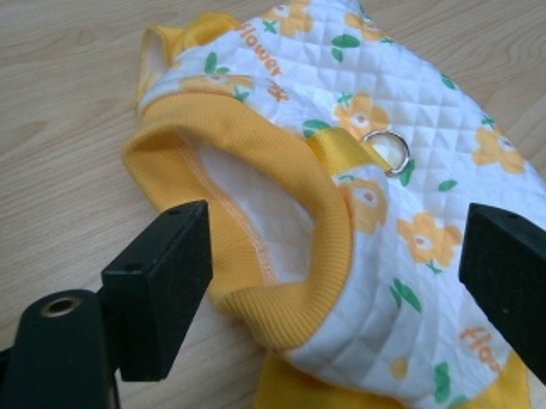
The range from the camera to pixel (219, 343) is 5.8 in.
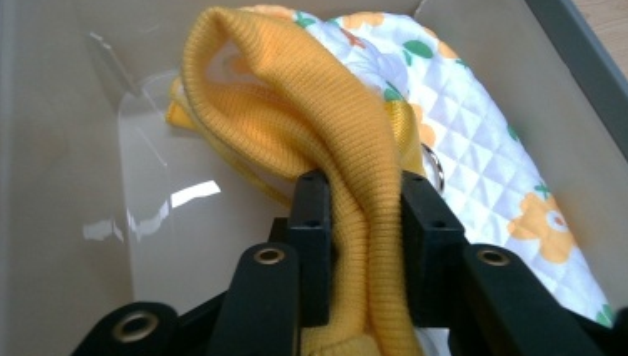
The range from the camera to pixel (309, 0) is 7.1 in.
